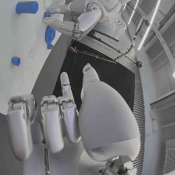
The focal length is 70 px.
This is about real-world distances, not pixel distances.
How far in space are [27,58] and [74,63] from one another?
803mm

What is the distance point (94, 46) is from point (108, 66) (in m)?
0.31

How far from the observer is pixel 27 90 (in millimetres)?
191

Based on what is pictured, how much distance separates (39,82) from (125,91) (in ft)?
3.68

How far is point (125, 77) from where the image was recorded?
114.1cm

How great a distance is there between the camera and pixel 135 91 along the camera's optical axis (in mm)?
1171

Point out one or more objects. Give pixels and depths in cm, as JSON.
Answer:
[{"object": "gear", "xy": [48, 35], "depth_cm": 20.4}]

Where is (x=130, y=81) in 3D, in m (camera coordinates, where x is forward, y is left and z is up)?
(1.155, -0.742, 0.083)

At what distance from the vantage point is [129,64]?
128.1 centimetres

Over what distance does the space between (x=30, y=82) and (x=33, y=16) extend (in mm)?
160

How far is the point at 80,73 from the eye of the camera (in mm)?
919

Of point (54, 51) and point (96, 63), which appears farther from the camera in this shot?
point (96, 63)

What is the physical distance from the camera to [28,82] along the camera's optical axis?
18.8 cm

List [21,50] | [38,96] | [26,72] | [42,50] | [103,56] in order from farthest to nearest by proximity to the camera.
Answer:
1. [103,56]
2. [38,96]
3. [42,50]
4. [26,72]
5. [21,50]

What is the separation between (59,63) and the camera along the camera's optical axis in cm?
56.3

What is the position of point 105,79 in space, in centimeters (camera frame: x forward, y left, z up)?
(100.7, -25.2, 9.2)

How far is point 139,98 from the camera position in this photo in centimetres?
116.7

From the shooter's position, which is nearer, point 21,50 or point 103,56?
point 21,50
